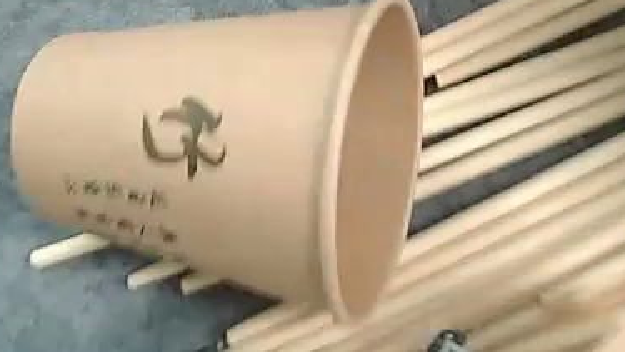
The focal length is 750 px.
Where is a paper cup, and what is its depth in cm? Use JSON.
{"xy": [240, 149], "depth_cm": 15.4}
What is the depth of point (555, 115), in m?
0.207
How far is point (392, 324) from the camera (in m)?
0.208
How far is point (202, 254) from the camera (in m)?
0.171
